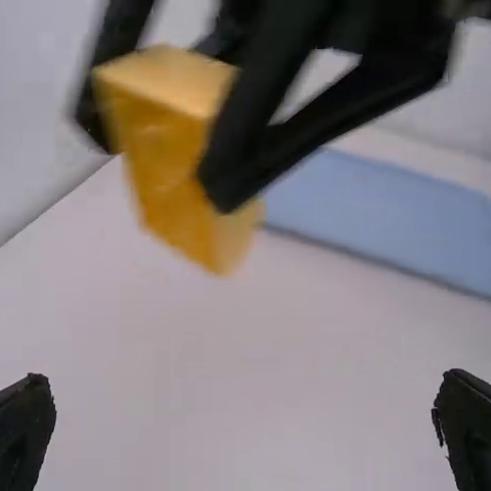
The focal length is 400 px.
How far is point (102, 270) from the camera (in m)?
0.43
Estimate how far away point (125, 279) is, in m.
0.43
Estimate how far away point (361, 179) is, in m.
0.67
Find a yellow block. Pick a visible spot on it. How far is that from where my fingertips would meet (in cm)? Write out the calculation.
Where the fingertips would meet: at (246, 394), depth ≈ 9.5 cm
Yellow block: at (161, 94), depth ≈ 8.1 cm
Ahead = object depth - fingertip depth = 8.1 - 9.5 = -1.4 cm
Right of the fingertips ≈ -1.7 cm
Down from the fingertips ≈ -6.6 cm
Total distance = sqrt(ahead^2 + right^2 + down^2) = sqrt((-1.4)^2 + (-1.7)^2 + (-6.6)^2) = 7.0 cm
